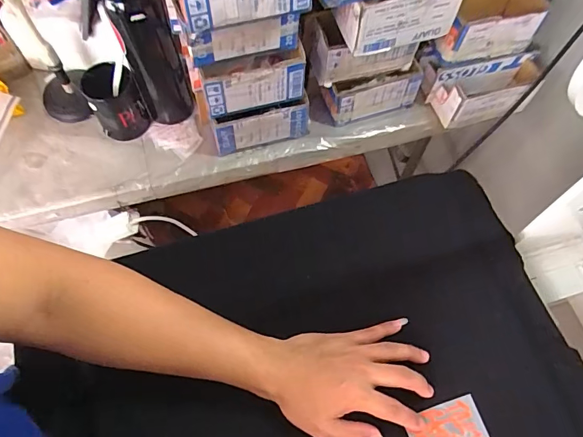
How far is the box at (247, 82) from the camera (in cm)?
62.4
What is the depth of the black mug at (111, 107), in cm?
69.5
